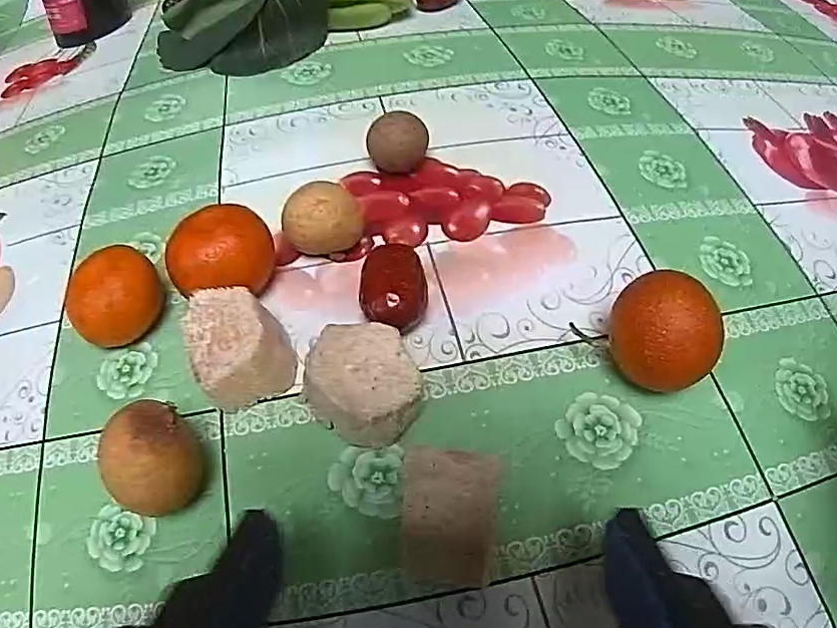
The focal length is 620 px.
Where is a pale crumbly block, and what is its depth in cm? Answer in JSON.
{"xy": [361, 377], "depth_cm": 14.6}
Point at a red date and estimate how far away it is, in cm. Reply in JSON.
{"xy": [395, 278], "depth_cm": 16.4}
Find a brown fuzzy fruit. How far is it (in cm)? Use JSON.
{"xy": [149, 454], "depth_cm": 12.7}
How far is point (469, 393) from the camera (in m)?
0.161
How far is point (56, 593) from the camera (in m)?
0.126
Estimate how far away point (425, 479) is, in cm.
12.2
